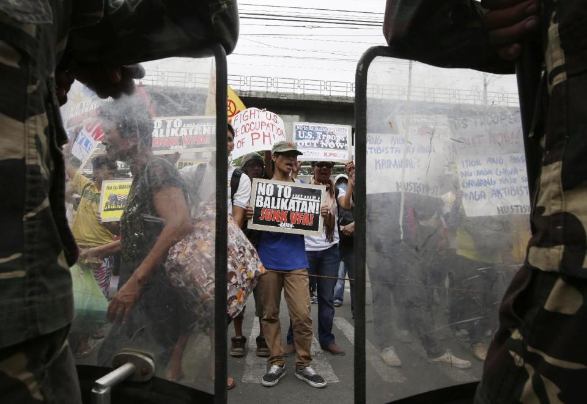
The transparent riot shield located at (151, 220) has a width of 1.7 feet.
The transparent riot shield located at (151, 220) sits 5.8 feet from the camera.
Judging from the image, the man in white shirt located at (326, 255) is about 4.4 feet long.
End to end, the protester holding placard located at (285, 279) spans about 4.8 feet.
